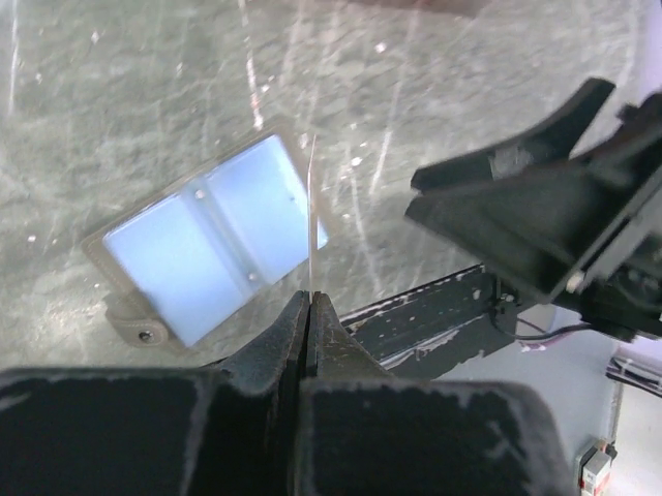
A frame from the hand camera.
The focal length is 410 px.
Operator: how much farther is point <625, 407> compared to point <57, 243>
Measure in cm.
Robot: Approximately 60.5 cm
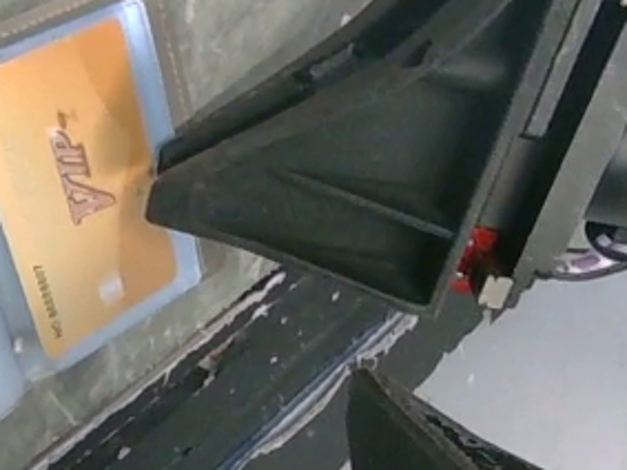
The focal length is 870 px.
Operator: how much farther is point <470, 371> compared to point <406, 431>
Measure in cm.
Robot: Approximately 36.2 cm
